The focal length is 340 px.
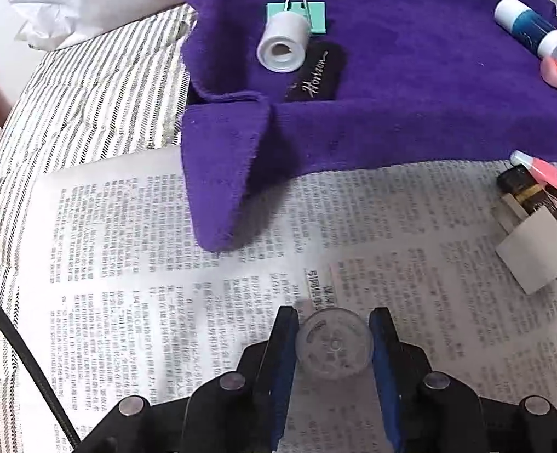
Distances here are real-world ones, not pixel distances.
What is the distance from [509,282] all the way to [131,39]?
32.9 cm

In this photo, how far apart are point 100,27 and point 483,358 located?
0.38m

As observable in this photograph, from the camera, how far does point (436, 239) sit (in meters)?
0.14

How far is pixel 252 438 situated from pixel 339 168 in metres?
0.12

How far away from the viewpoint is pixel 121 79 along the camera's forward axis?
8.48 inches

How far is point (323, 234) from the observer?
0.473 feet

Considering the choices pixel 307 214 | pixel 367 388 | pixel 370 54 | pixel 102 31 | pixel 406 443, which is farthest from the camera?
pixel 102 31

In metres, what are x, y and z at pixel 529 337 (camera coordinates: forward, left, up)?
(0.112, -0.109, -0.050)

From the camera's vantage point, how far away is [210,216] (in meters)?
0.13

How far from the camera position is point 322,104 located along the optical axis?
0.429 feet

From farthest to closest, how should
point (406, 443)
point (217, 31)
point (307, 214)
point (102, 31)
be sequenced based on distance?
1. point (102, 31)
2. point (217, 31)
3. point (307, 214)
4. point (406, 443)

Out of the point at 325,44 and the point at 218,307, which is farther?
the point at 325,44

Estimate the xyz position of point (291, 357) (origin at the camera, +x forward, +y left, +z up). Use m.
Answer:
(0.100, -0.003, -0.041)

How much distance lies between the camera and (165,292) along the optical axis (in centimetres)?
13.5

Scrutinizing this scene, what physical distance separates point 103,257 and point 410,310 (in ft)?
0.45

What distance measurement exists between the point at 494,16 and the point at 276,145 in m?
0.29

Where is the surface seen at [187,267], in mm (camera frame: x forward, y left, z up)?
(140, 39, -17)

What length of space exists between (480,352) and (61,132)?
0.28m

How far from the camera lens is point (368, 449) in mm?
99

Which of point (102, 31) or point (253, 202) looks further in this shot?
point (102, 31)

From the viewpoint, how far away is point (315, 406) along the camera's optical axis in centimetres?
11.0

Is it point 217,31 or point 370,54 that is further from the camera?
point 370,54

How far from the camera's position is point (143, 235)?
0.484 feet
